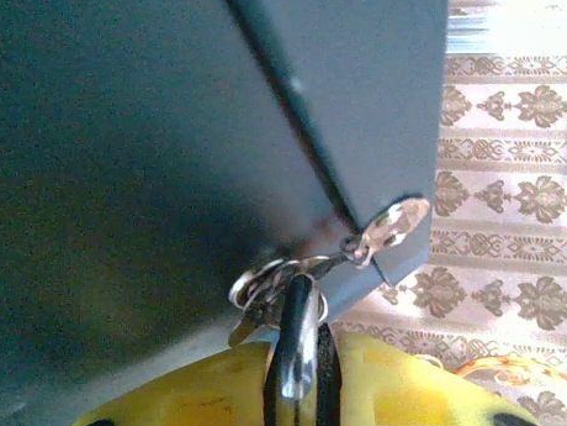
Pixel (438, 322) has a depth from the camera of 64.7 centimetres.
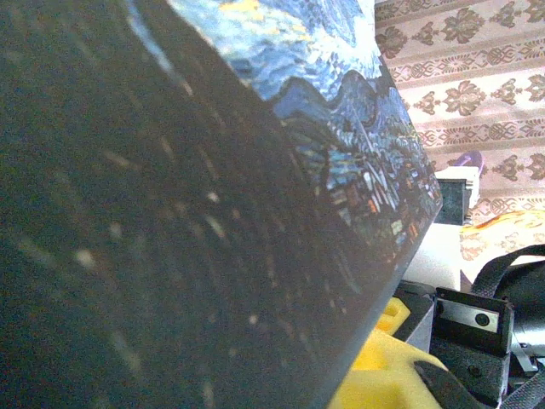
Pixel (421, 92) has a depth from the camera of 67.8 centimetres.
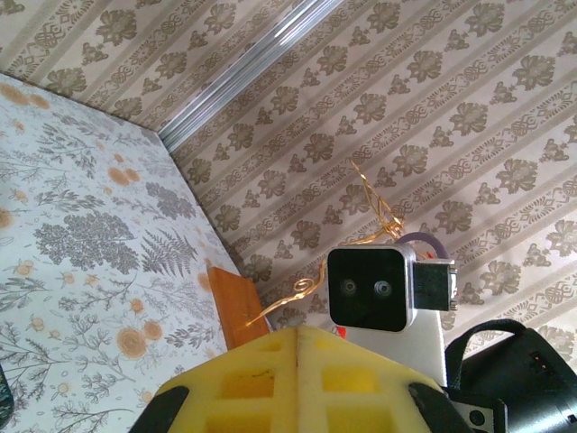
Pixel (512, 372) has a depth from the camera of 20.4 centimetres.
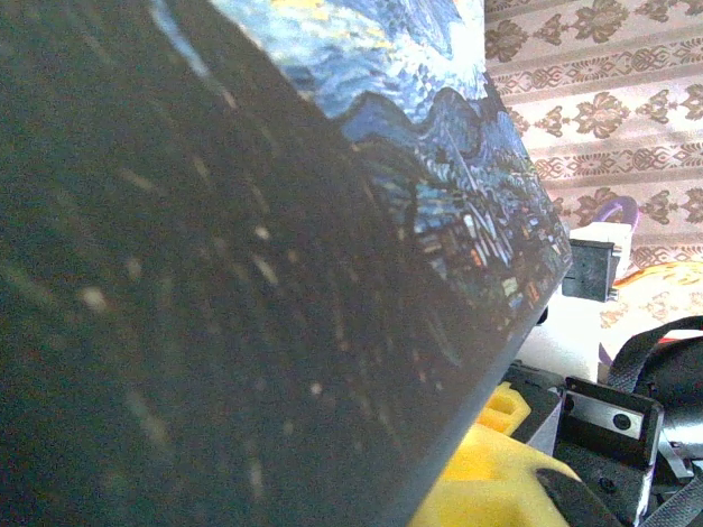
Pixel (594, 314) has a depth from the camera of 17.2 centimetres.
